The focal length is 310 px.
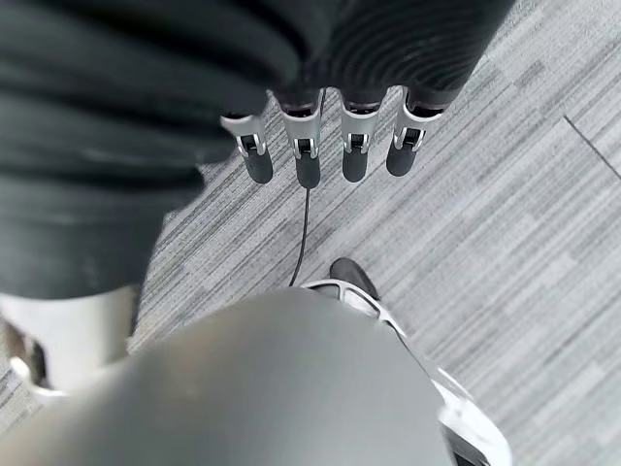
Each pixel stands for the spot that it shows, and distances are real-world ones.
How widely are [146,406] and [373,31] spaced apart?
123mm

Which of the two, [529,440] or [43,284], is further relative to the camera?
[529,440]

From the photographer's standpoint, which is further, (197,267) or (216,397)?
(197,267)

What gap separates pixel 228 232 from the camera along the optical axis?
0.64 m

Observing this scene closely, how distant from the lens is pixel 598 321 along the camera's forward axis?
611 millimetres

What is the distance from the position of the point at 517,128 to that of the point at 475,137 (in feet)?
0.28

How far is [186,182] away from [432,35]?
0.07m

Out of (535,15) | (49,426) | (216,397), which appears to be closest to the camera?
(49,426)

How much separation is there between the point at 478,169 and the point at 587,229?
0.823 feet

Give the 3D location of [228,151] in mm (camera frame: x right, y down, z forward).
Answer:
(-20, -28, 88)

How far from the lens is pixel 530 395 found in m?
0.62

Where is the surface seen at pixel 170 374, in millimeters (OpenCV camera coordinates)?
(-49, 49, 118)

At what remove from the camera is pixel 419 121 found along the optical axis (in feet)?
0.42

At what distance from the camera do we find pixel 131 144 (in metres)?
0.06

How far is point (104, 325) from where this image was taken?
0.10 m

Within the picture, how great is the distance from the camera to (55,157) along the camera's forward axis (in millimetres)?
60

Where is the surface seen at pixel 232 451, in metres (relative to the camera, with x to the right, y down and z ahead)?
(-0.021, 0.068, 0.101)

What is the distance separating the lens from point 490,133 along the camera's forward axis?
24.04 inches

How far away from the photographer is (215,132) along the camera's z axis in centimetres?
7.0

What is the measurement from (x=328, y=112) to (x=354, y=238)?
26.6 centimetres

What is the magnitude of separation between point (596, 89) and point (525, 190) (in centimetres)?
25.3

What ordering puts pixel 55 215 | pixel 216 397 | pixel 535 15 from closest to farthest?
pixel 55 215, pixel 216 397, pixel 535 15
